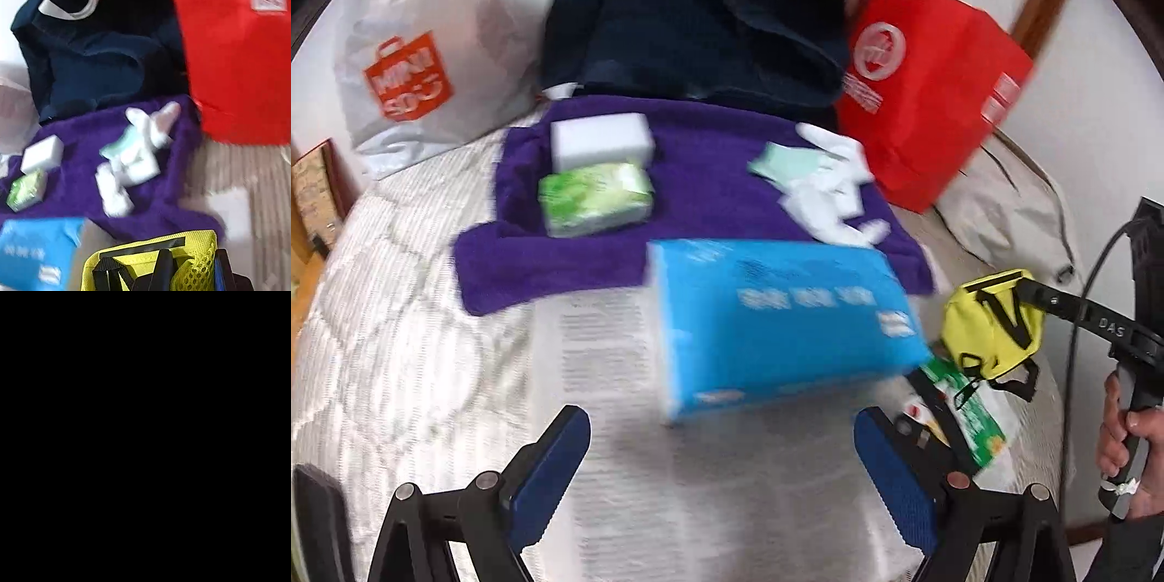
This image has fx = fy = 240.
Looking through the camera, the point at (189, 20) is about 20.2 cm away.
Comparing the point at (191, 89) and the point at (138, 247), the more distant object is the point at (191, 89).
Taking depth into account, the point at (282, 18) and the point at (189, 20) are 8.3 cm apart.
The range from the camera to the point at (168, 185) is 23.1 cm.
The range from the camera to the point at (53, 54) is 47.2 cm.
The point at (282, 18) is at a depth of 16.2 cm.
